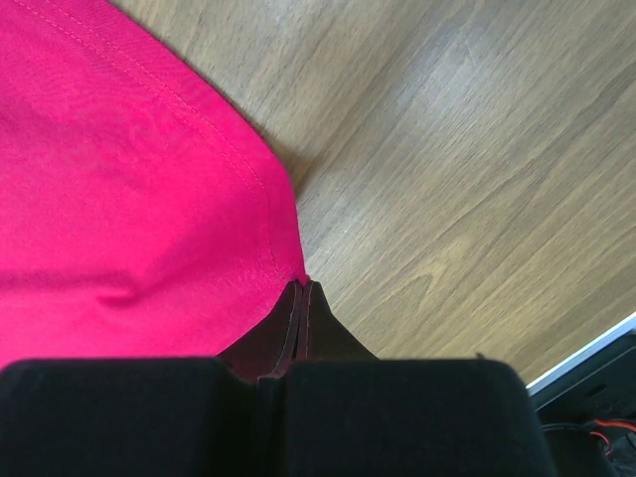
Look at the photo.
does the surface at 15,189 exceed 100 mm in distance from the camera yes
What's the depth of the surface at 421,319 in this frame? A rough figure will do. 235 mm
The surface at 105,256 is it farther from camera than the surface at 34,68? yes
Could you estimate how far the surface at 198,224 is from the camera? A rough figure will do. 209 mm
Please determine how far apart the surface at 34,68 and the surface at 421,319 are. A rough figure will do. 235 mm
How far from the camera would you say the surface at 107,220 is? A rough figure will do. 210 mm
